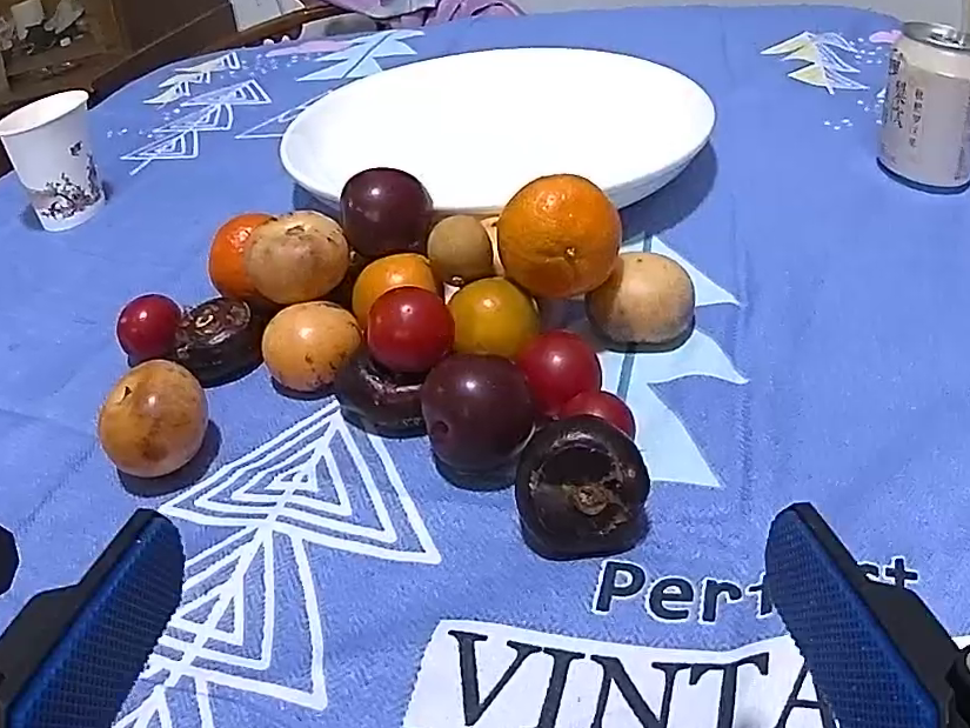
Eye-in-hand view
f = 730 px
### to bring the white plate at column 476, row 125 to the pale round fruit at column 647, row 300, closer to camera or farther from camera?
closer

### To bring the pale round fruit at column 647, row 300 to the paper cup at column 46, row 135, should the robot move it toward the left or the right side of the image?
left

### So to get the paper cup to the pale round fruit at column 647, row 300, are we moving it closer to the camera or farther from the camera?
closer

